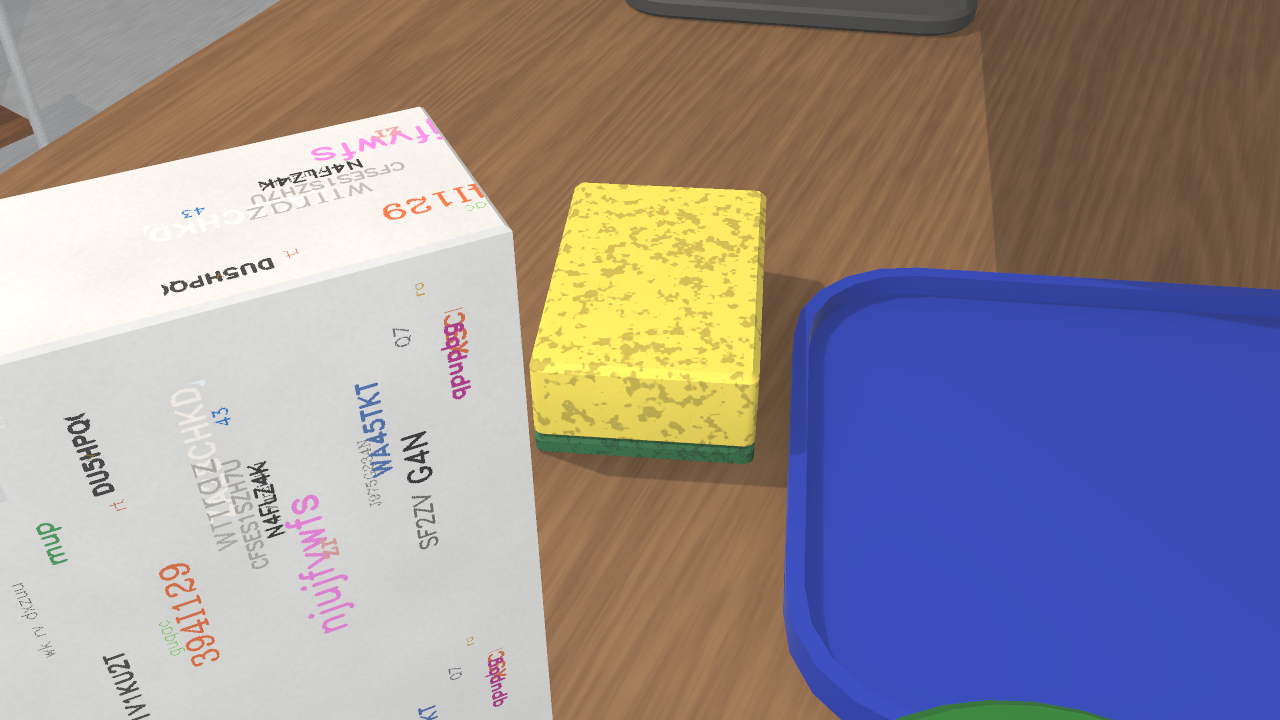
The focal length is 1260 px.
Relative to the camera, is the spot at 498,537 farther off than the spot at 942,413?
A: No B: Yes
Answer: A
Does the spot at 262,128 lie farther from the camera than the sponge near 653,325?
A: Yes B: No
Answer: A
How far back from the lens is the spot at 995,367?
A: 16.9 centimetres B: 39.6 centimetres C: 11.1 centimetres D: 25.9 centimetres
Answer: B
What's the 3D distance the spot at 942,413 to the sponge near 653,325?
A: 9.2 centimetres B: 31.2 centimetres C: 16.9 centimetres
Answer: A
Nearer to camera: the spot at 1078,227, or the spot at 243,570?
A: the spot at 243,570 B: the spot at 1078,227
Answer: A
Say how far the spot at 243,570 is from the spot at 262,128.
A: 16.3 centimetres B: 37.0 centimetres C: 24.6 centimetres
Answer: B
Estimate depth: the spot at 1149,264.
A: 22.4 centimetres B: 31.5 centimetres C: 44.4 centimetres D: 62.5 centimetres
Answer: C
Estimate, in the real 3D scene, the distance from the spot at 995,367 to the spot at 1078,227.
A: 38.8 centimetres B: 19.3 centimetres C: 9.7 centimetres
Answer: C
